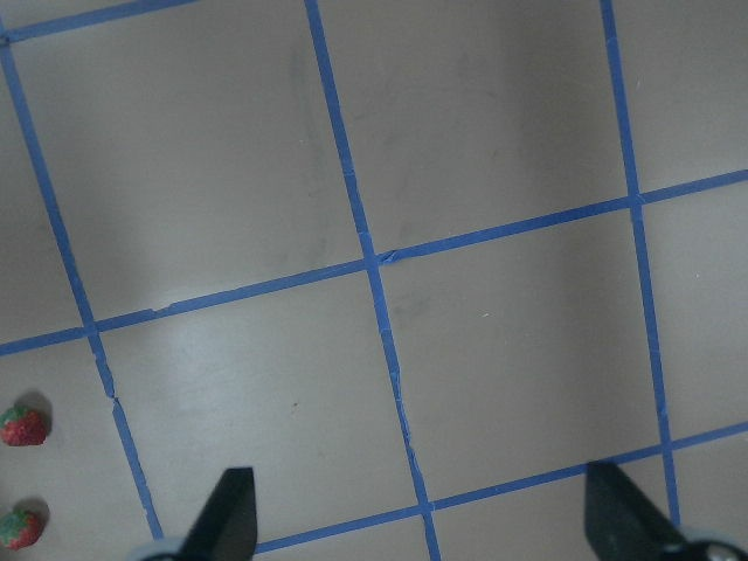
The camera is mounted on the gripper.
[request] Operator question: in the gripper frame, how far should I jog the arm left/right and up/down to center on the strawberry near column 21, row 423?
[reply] 30.4 cm to the left, then 8.7 cm down.
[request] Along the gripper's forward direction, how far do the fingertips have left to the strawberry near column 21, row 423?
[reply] About 26.9 cm.
